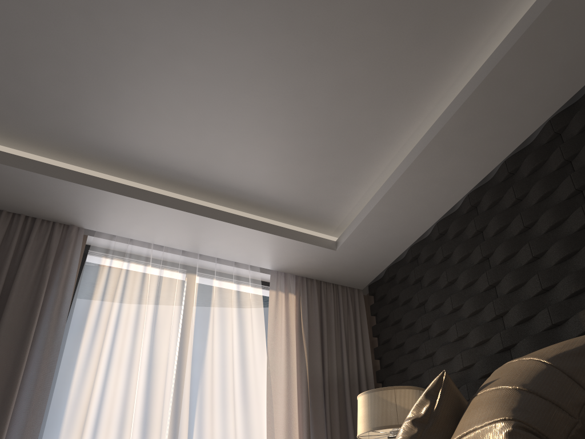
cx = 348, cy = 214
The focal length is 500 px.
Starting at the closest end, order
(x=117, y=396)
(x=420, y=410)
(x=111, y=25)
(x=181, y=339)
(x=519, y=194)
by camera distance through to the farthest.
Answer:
(x=420, y=410), (x=111, y=25), (x=519, y=194), (x=117, y=396), (x=181, y=339)

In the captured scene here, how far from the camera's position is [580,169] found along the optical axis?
2.65 m

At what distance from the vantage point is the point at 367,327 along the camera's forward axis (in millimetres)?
4609

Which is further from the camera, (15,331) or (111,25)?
(15,331)

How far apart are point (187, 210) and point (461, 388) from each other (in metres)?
2.21

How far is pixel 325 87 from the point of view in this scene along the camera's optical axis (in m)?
2.86

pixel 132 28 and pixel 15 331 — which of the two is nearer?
pixel 132 28

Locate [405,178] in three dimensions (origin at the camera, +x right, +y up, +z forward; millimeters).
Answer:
(385, 241, 3330)

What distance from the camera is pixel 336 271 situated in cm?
444

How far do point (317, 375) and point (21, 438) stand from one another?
202cm

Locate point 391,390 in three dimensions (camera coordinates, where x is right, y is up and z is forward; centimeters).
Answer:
(25, -101, 288)

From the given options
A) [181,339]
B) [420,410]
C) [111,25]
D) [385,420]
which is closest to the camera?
[420,410]

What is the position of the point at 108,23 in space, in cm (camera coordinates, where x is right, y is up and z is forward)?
(-116, 92, 243)

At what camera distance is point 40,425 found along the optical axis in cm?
290

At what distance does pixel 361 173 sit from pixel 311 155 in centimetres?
40

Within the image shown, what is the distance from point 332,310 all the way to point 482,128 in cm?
226

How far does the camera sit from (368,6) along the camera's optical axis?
2.44 m

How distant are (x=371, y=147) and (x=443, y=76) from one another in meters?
0.70

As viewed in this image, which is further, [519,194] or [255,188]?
[255,188]

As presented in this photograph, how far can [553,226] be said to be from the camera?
2.77m

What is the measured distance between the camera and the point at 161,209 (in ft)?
11.4

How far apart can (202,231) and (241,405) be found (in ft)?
4.33

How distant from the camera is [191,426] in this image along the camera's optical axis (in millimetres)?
3452
